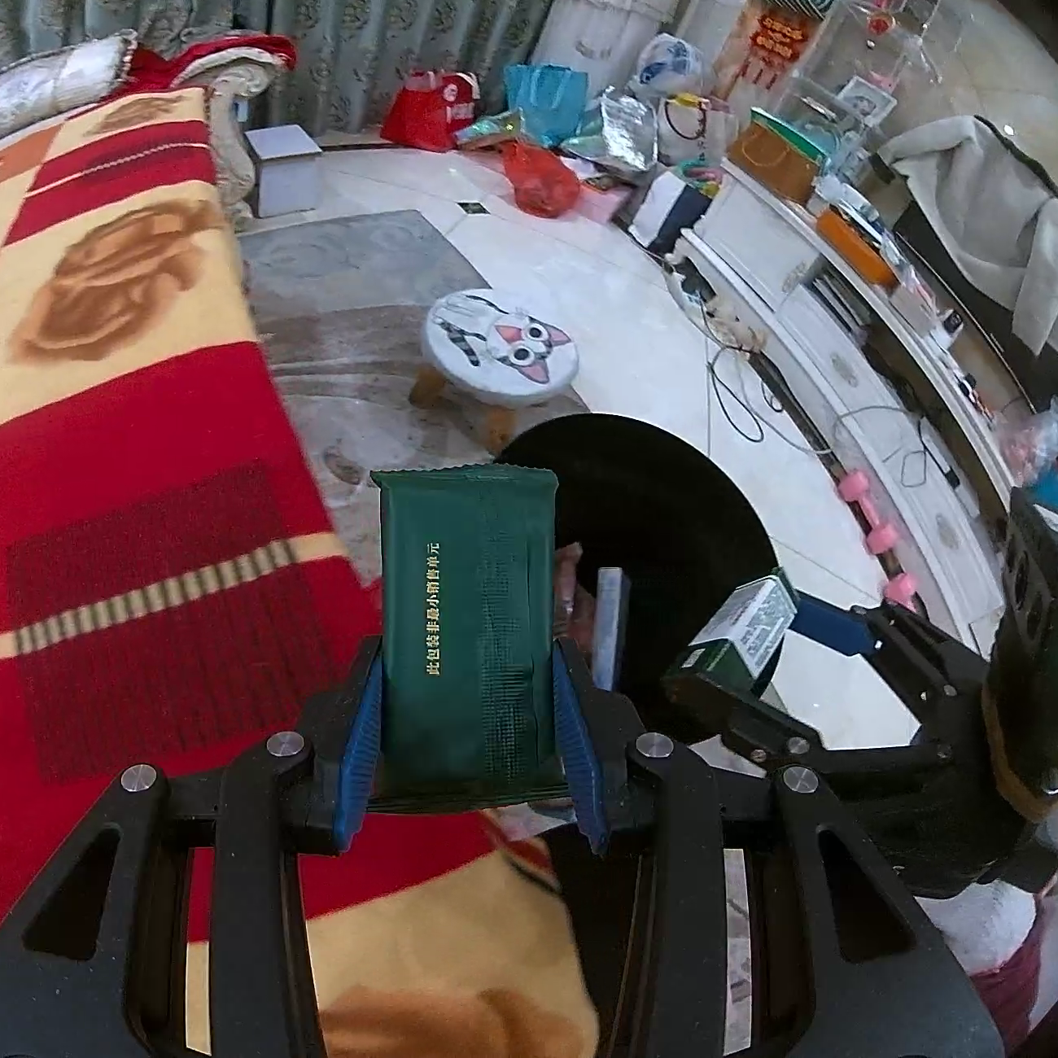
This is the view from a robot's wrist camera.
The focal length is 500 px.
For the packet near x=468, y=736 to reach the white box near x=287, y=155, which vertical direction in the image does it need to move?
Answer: up
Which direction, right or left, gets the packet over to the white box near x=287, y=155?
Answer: left
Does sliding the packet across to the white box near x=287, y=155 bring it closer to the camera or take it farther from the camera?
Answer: farther
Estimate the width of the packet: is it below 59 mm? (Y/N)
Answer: Y
